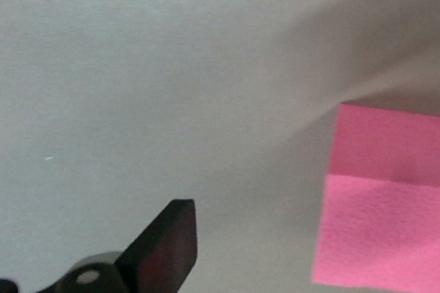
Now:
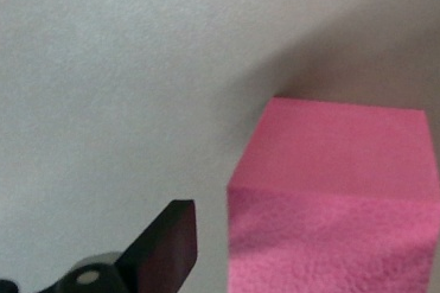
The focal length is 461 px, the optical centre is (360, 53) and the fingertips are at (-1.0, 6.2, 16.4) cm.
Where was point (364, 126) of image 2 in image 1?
[412, 130]
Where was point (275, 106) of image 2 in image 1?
[342, 111]
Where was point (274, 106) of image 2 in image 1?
[341, 111]
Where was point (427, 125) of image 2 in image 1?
out of view
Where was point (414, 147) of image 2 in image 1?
out of view
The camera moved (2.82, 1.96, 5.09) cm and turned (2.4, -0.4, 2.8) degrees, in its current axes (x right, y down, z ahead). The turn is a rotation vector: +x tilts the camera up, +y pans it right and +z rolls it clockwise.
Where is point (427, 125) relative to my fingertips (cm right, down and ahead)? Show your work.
In image 1: out of view, so can't triangulate
Estimated depth ≈ 17.3 cm
Right of the camera = (x - centre x) × depth / focal length = (427 - 360) × 17.3 / 461 = 2.5 cm
Down from the camera = (y - centre y) × depth / focal length = (125 - 53) × 17.3 / 461 = 2.7 cm
Offset = (right, down, depth) - fingertips = (2.5, 2.7, 17.3) - (-1.0, 6.2, 16.4) = (3.5, -3.5, 0.9) cm
Between the fingers? no
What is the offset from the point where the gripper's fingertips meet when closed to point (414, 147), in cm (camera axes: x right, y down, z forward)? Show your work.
In image 1: out of view, so can't triangulate
Estimated depth ≈ 15.7 cm
Right of the camera = (x - centre x) × depth / focal length = (414 - 360) × 15.7 / 461 = 1.8 cm
Down from the camera = (y - centre y) × depth / focal length = (147 - 53) × 15.7 / 461 = 3.2 cm
Offset = (right, down, depth) - fingertips = (1.8, 3.2, 15.7) - (-1.0, 6.2, 16.4) = (2.8, -3.0, -0.7) cm
Between the fingers? no
